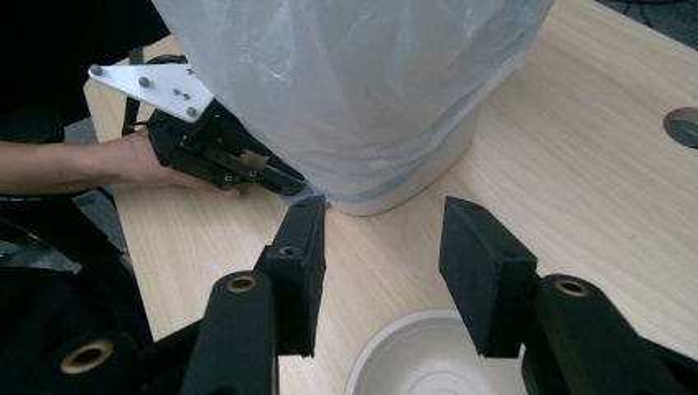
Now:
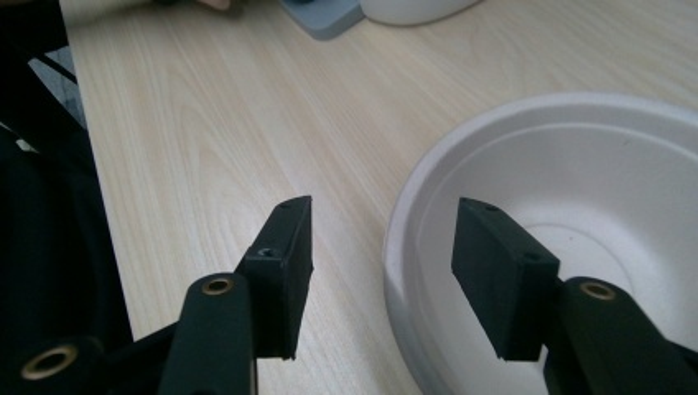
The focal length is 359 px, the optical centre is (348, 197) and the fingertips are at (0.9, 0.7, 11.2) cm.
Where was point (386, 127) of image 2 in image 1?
[348, 296]
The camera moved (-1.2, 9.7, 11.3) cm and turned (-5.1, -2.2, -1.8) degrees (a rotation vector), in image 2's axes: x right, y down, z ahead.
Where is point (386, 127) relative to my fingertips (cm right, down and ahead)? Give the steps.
Match in image 1: (348, 296)
Lens distortion: small
Corrected for the turn = (348, 296) rotated by (5.1, 2.2, 1.8) degrees = (359, 263)
Disparity in y = 263 - 127 = 136 px
Pixels from centre = 263 - 197 = 66 px
Depth = (focal length · move down - pixels from centre · move ahead) / disparity = (359 · 9.7 - 66 · 11.3) / 136 = (3482.3 - 745.8) / 136 = 2736.5 / 136 = 20.1 cm
Right of the camera = (x - centre x) · depth / focal length = (386 - 348) · 20.1 / 359 = 2.1 cm
Down from the camera = (y - centre y) · depth / focal length = (127 - 197) · 20.1 / 359 = -3.9 cm
Offset = (right, down, depth) - fingertips = (2.1, -3.9, 20.1) - (0.9, 0.7, 11.2) = (1.2, -4.6, 8.9) cm
Between the fingers? no
